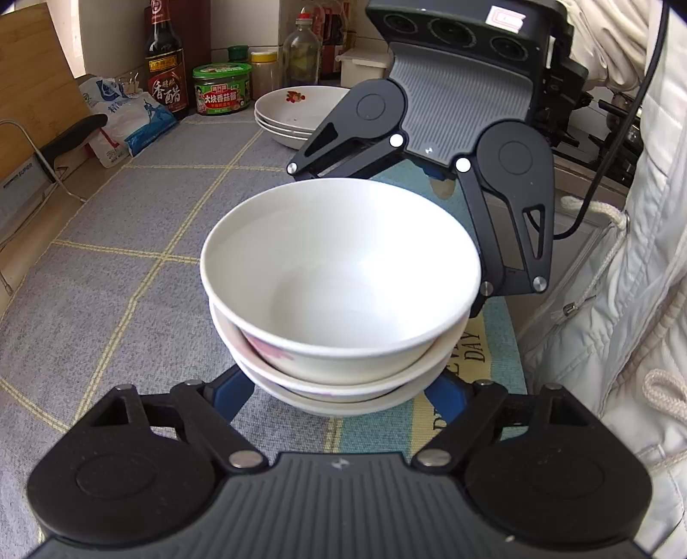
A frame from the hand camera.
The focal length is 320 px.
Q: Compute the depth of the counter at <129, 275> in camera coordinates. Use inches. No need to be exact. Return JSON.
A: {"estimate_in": 8}
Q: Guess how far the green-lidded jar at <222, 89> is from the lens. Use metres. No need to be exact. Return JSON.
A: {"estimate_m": 0.42}
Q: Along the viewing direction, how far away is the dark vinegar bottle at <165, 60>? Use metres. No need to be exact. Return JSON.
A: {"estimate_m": 0.35}
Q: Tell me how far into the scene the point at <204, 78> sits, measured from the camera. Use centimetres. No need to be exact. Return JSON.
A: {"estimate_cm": 40}
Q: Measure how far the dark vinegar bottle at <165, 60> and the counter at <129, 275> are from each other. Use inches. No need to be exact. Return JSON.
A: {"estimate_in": 15}
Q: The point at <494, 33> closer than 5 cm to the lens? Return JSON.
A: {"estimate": false}
